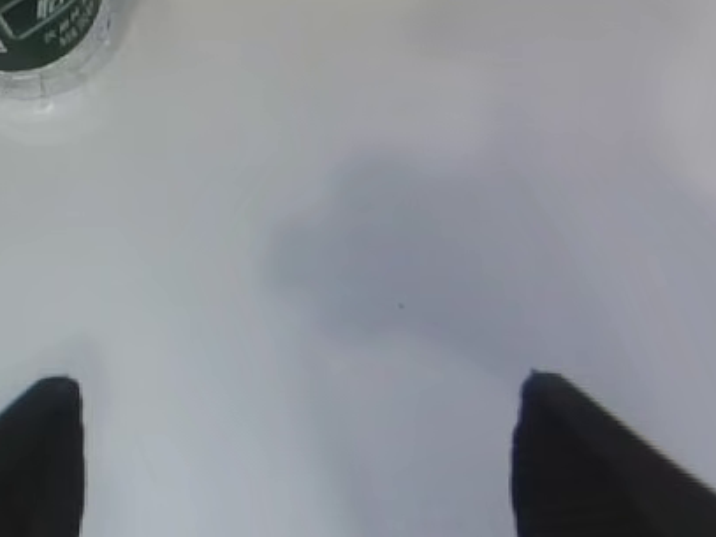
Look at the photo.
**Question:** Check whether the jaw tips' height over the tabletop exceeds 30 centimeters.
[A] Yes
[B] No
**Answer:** B

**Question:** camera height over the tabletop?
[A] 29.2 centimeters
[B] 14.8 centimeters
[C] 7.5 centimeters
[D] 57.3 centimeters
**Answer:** A

